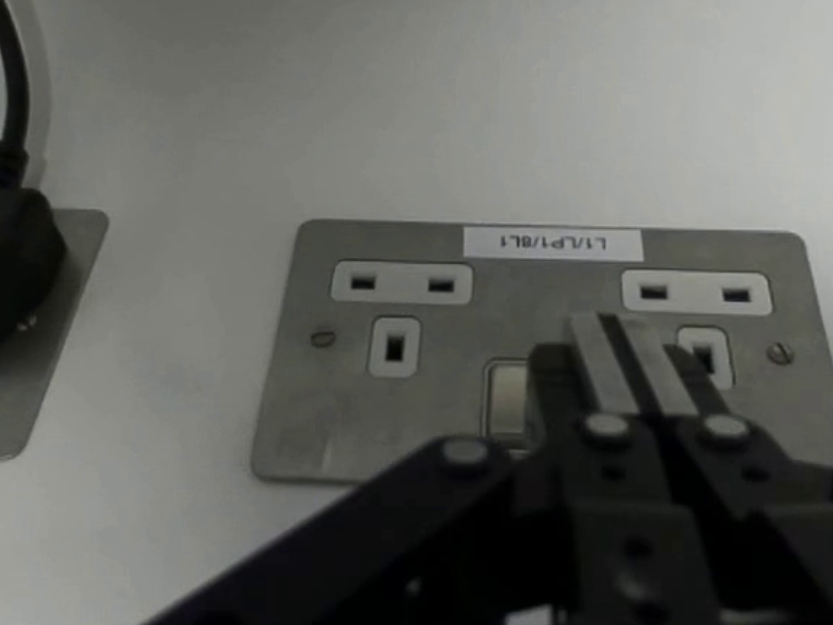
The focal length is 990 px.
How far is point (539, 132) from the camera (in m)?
0.318
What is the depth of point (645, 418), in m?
0.133
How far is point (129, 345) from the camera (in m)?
0.273
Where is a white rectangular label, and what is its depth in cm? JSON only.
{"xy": [495, 242], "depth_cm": 28.9}
